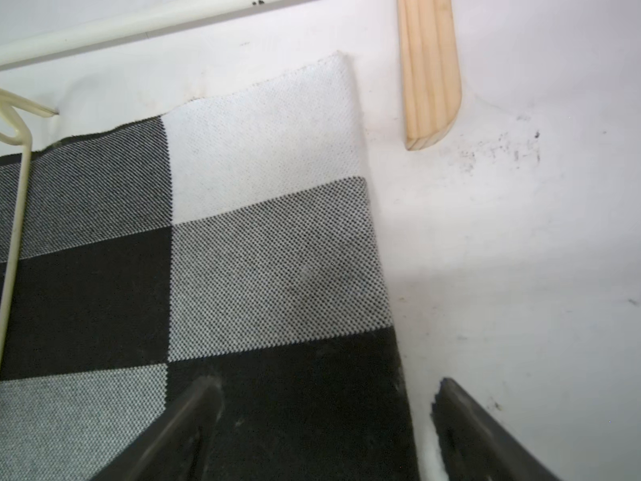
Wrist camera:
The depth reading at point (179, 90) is 20 cm.
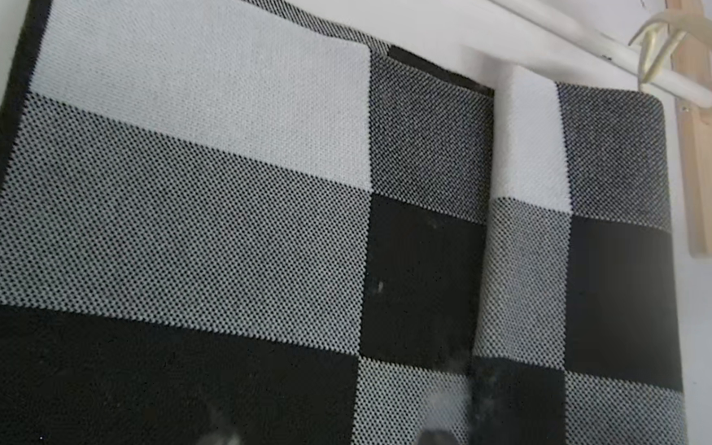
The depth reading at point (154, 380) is 22 cm.
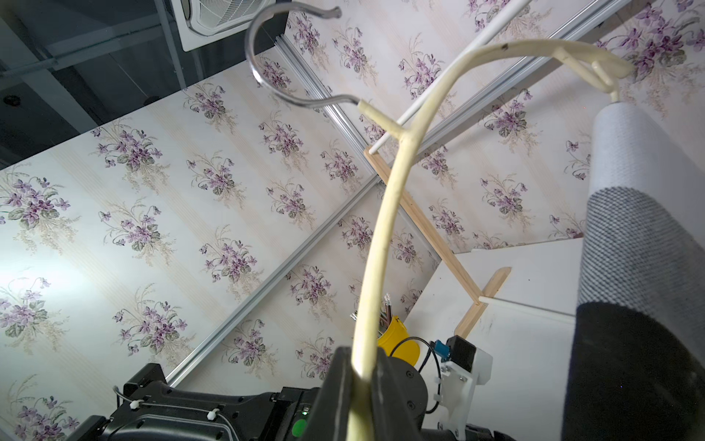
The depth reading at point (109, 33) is 193 cm.
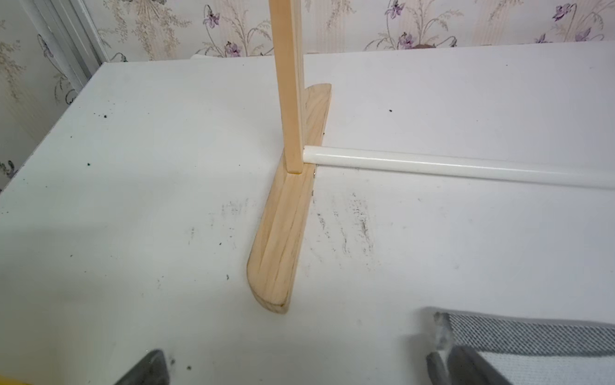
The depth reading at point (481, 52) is 38 cm.
